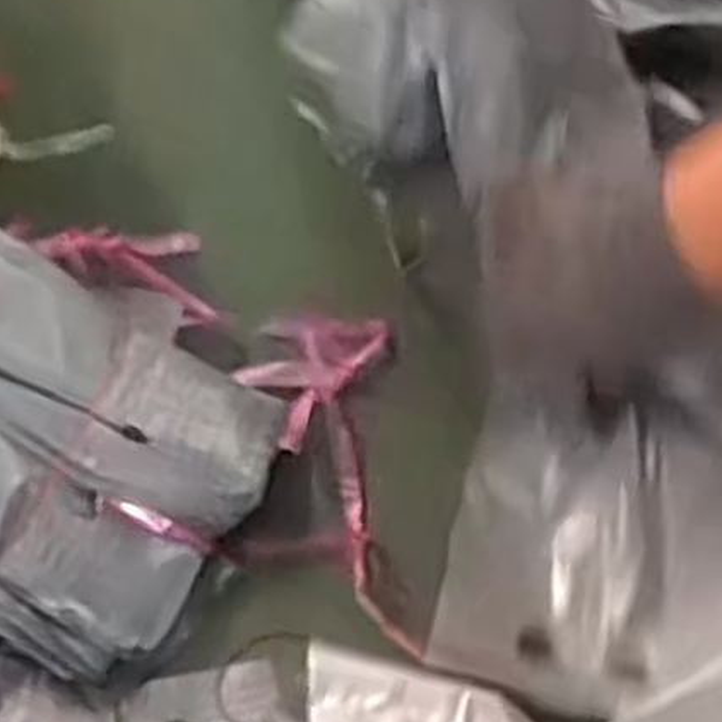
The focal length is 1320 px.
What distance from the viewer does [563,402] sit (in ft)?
2.098

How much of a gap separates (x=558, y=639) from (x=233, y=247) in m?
0.307

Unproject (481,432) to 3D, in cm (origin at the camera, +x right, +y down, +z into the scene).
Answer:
(6.0, 3.5, 65.0)

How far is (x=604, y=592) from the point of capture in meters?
0.604

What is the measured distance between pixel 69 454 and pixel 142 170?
232 mm

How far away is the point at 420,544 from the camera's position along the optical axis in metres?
0.629

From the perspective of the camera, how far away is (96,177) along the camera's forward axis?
0.764 metres

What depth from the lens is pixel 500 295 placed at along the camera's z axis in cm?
55.7

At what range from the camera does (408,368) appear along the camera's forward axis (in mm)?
674

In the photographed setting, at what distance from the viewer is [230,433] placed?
63.2cm

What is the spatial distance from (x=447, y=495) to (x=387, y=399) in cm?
6.1

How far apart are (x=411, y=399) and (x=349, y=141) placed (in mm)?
137

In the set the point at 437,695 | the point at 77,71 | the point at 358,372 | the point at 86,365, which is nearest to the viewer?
the point at 437,695

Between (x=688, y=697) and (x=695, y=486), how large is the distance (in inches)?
4.51

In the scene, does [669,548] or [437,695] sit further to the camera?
[669,548]

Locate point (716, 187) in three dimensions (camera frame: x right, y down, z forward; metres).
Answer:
(0.124, -0.061, 0.457)

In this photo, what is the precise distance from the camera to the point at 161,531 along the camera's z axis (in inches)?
23.73

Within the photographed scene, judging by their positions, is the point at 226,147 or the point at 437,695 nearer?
the point at 437,695

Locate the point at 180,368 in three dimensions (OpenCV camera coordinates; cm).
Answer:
(-8.4, 0.4, 63.3)

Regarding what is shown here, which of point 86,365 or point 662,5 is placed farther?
point 662,5

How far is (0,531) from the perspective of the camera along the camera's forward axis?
55.6 centimetres

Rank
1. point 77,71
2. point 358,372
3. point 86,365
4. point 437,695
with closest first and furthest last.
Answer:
point 437,695
point 86,365
point 358,372
point 77,71

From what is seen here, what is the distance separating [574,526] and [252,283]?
0.827 feet
